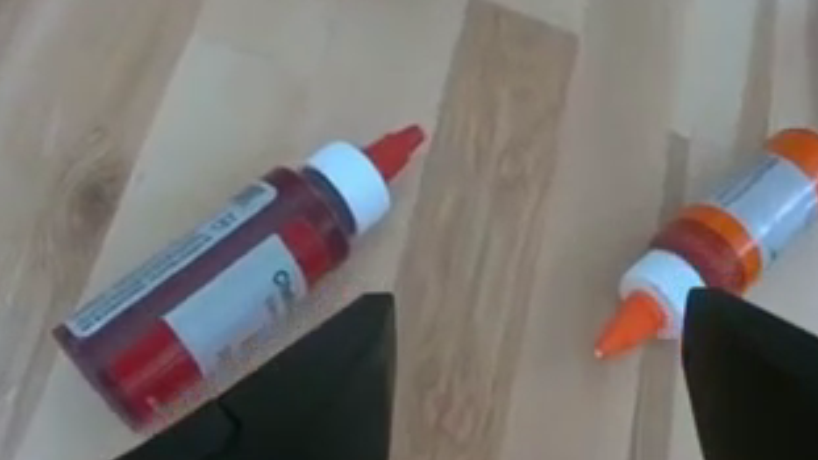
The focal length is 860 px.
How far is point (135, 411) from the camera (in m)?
0.214
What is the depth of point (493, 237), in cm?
29.3
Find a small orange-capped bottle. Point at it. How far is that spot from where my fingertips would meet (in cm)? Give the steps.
Where the fingertips would meet: pixel (552, 328), depth ≈ 11.0 cm
Small orange-capped bottle: pixel (727, 235), depth ≈ 28.5 cm
Forward = object depth - fingertip depth = 28.5 - 11.0 = 17.5 cm
Right of the fingertips ≈ 7.5 cm
Down from the fingertips ≈ -0.1 cm
Straight-line distance = sqrt(forward^2 + right^2 + down^2) = sqrt(17.5^2 + 7.5^2 + (-0.1)^2) = 19.0 cm
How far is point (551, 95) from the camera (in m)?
0.320
